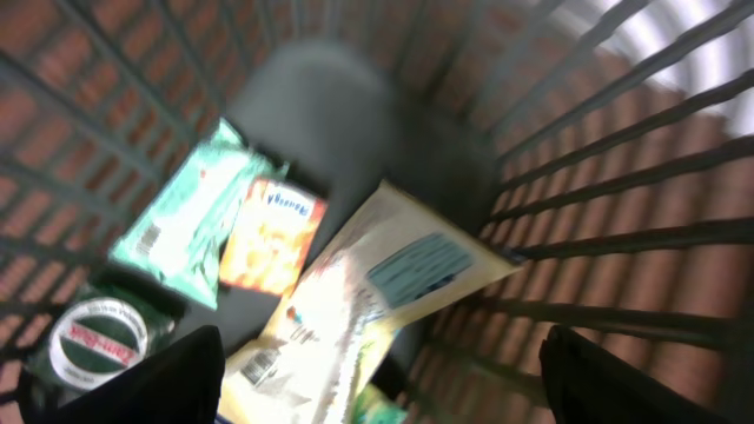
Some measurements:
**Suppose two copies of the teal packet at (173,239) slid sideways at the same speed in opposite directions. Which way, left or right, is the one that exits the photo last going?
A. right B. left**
A. right

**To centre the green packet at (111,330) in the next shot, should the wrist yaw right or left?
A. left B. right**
A. left

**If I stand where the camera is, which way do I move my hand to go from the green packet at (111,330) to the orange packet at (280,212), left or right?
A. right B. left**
A. right

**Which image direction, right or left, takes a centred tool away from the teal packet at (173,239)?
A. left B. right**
B. right

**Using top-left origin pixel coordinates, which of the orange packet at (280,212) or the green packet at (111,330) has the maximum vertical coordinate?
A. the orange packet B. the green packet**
B. the green packet

